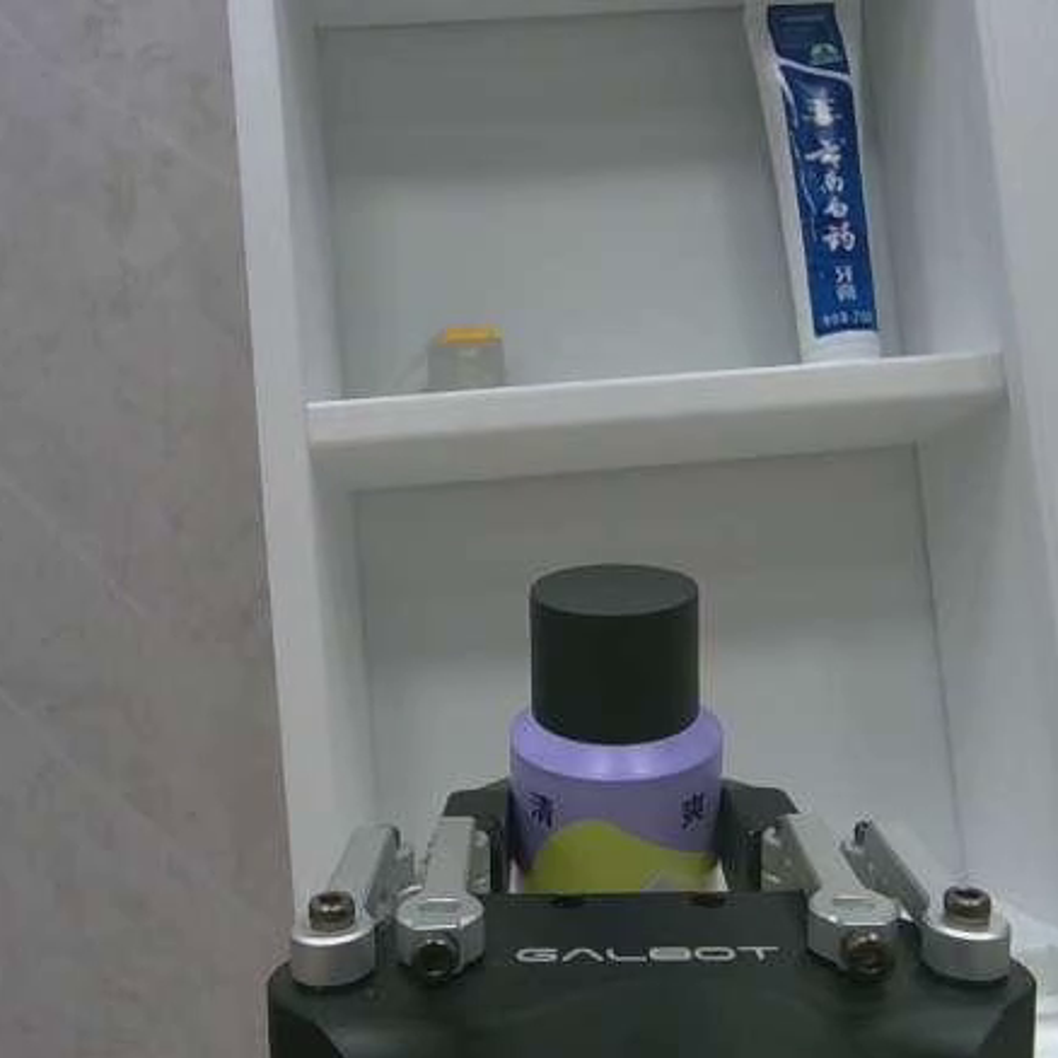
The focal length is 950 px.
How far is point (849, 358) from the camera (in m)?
0.400
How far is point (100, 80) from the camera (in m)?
0.455
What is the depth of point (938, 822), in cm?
43.9
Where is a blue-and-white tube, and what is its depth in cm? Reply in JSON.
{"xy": [827, 167], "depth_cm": 40.0}
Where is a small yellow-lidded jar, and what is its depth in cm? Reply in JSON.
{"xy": [464, 358], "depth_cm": 40.9}
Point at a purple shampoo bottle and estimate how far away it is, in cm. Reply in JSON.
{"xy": [612, 723], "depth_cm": 17.9}
